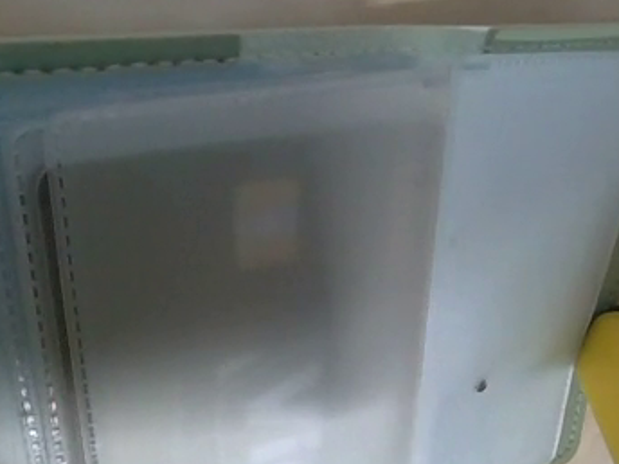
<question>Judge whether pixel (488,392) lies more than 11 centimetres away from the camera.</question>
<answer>Yes</answer>
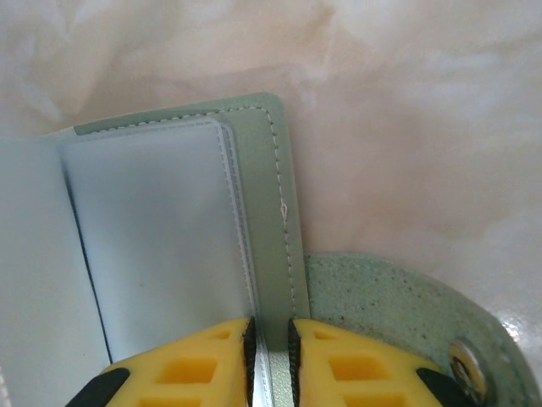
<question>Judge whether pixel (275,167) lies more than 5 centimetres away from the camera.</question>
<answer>Yes</answer>
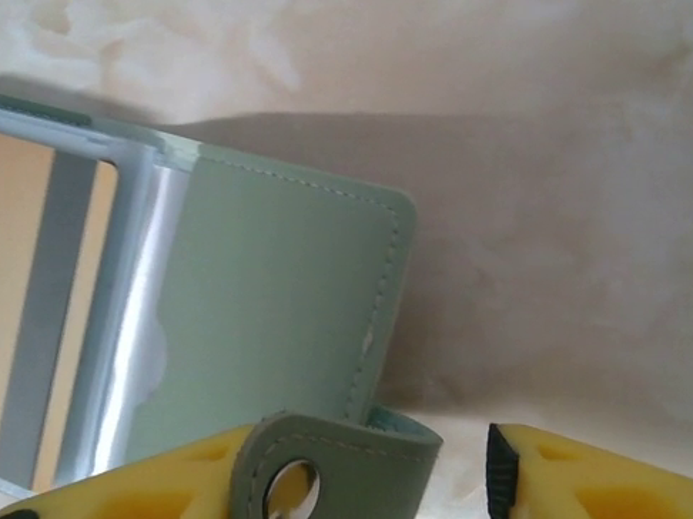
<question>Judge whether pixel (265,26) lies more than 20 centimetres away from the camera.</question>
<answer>No</answer>
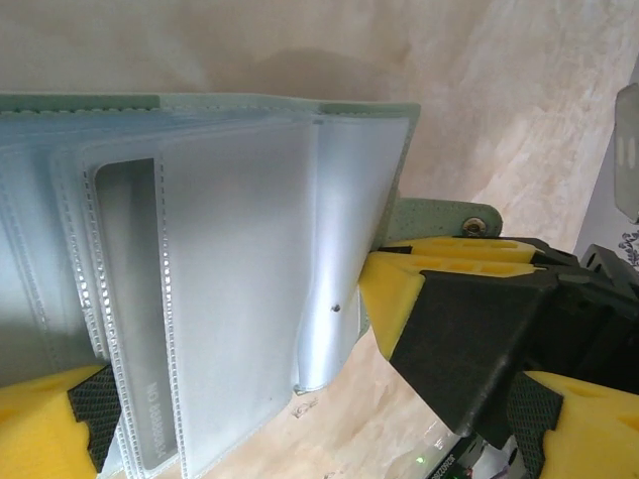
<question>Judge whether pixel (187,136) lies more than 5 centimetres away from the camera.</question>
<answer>Yes</answer>
